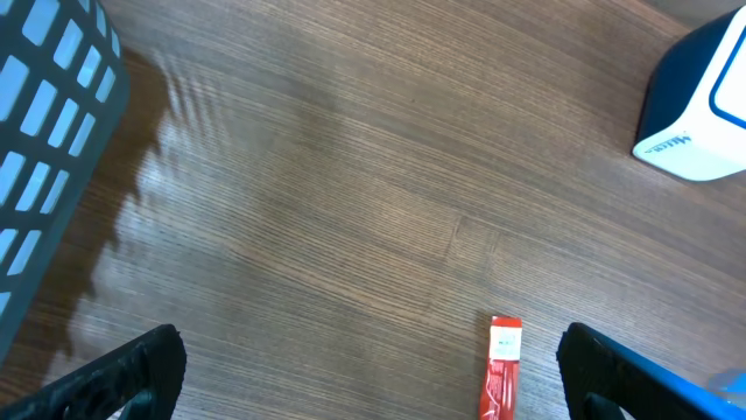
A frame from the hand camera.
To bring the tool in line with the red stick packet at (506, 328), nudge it right.
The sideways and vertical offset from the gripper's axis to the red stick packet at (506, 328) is 110 millimetres right and 151 millimetres down.
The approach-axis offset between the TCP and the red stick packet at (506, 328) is 166 millimetres.
